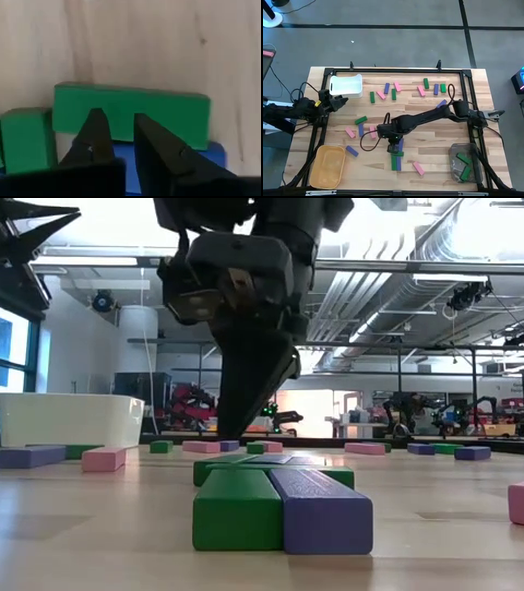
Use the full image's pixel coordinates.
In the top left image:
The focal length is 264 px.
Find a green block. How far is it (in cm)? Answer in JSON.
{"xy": [172, 114], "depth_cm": 12.3}
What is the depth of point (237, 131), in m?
0.13
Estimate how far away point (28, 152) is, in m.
0.14
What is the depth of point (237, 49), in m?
0.13
